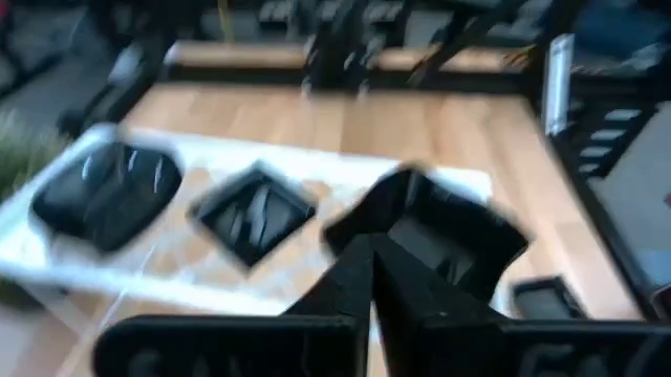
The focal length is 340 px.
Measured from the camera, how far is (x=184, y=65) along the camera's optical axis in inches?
27.70

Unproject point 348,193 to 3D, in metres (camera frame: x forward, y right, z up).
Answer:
(0.271, 0.008, -0.001)

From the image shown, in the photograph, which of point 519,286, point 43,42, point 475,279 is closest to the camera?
point 475,279

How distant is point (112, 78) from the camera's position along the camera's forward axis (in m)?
2.434

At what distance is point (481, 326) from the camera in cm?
4.0

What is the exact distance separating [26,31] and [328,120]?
147.40 inches

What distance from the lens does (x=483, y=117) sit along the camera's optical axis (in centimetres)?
58.7

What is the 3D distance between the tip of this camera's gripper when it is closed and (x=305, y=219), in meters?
0.131

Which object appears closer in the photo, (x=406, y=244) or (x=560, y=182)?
(x=406, y=244)

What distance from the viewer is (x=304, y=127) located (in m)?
0.574

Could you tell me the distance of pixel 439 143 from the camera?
1.766 feet

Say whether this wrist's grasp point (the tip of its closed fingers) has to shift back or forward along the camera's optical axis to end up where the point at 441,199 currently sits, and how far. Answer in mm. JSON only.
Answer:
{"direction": "forward", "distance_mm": 109}

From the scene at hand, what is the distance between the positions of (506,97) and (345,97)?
301 mm

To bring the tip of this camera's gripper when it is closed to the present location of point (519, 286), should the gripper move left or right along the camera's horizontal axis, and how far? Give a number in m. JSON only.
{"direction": "right", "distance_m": 0.184}

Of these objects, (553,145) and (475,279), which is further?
(553,145)

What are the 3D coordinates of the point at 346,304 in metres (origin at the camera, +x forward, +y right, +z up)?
(0.062, 0.001, -0.021)

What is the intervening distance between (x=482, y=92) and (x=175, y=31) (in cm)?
224.4

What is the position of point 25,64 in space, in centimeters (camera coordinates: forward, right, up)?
(261.7, -243.5, 99.4)

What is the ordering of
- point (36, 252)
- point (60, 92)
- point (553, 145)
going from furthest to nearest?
point (60, 92) → point (553, 145) → point (36, 252)

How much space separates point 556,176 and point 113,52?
111.96 inches

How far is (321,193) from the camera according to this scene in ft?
0.894

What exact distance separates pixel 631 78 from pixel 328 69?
56.9 centimetres

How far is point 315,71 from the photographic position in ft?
2.086

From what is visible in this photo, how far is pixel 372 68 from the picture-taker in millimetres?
658

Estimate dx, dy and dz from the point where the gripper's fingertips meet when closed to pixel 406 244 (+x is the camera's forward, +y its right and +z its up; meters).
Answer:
(0.108, 0.033, -0.015)

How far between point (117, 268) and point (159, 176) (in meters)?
0.068
